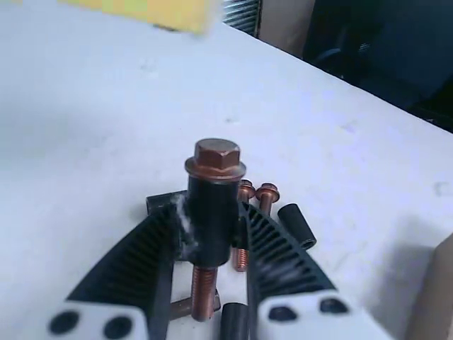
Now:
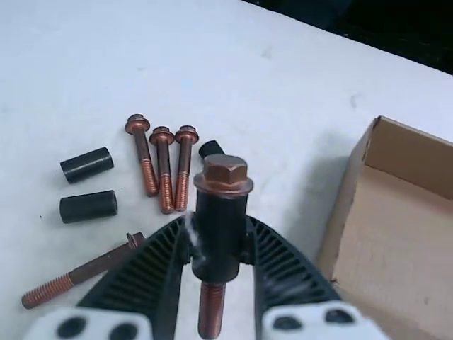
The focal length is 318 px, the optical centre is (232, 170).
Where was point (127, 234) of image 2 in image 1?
hidden
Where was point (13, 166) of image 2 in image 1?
[106, 191]
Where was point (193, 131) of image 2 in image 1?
[275, 190]
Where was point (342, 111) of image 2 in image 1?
[426, 198]
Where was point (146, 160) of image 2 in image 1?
hidden
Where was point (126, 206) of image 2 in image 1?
hidden
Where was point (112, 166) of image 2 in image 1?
hidden
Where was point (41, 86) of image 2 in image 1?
[142, 124]
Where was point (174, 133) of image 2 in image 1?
[256, 189]
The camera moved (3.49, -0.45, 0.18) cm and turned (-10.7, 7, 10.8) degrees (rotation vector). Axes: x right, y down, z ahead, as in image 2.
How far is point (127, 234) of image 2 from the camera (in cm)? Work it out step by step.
In image 1: hidden, so can't triangulate
Depth ≈ 22.6 cm
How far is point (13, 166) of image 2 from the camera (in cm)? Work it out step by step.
In image 1: (106, 191)
Lens distortion: small
With the camera's turn undone = (106, 191) rotated by (10.7, -7, -10.8) degrees = (60, 160)
Parallax in x = 60 − 13 = 47 px
Pixels from centre = 60 − 232 = -172 px
Depth = (focal length × move right − pixels from centre × move ahead) / parallax = (318 × 3.49 − (-172) × 0.18) / 47 = (1109.82 − (-30.96)) / 47 = 1140.78 / 47 = 24.3 cm
